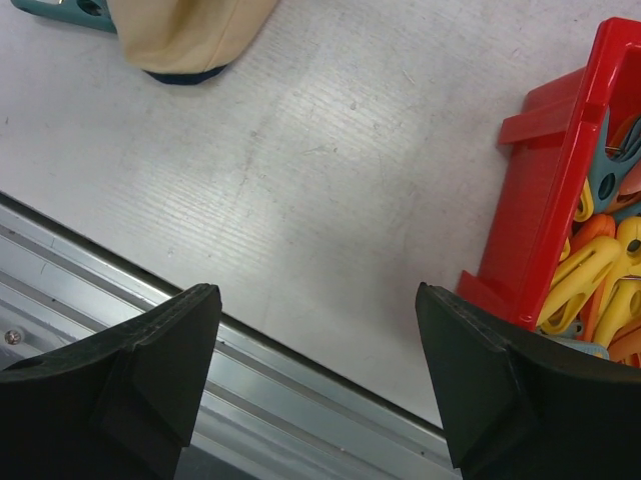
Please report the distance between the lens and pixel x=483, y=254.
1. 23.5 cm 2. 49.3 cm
1.
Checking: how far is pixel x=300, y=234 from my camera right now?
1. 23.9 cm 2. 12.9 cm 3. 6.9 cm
1.
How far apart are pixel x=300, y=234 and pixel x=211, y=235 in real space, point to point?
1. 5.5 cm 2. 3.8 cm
1.
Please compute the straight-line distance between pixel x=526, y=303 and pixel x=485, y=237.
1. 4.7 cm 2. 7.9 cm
2.
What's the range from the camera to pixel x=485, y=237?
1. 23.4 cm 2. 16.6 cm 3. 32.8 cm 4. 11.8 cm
1.
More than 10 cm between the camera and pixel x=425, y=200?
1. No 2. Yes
2.
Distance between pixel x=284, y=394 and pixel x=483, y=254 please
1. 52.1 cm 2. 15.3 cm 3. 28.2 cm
2.
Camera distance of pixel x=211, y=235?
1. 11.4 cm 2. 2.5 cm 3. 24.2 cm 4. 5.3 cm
3.
